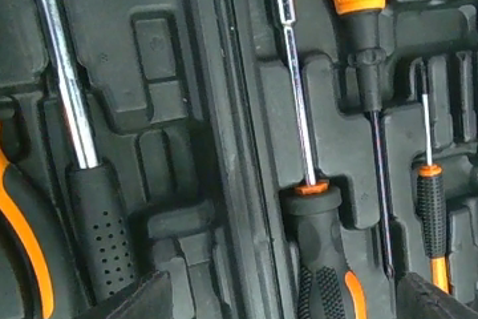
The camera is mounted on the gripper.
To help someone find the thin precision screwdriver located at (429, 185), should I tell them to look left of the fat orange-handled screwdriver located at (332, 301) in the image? no
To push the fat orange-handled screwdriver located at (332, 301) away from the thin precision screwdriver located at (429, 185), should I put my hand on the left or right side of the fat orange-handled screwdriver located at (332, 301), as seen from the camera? right
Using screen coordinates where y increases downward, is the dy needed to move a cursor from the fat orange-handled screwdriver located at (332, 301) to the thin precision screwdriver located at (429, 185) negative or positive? negative
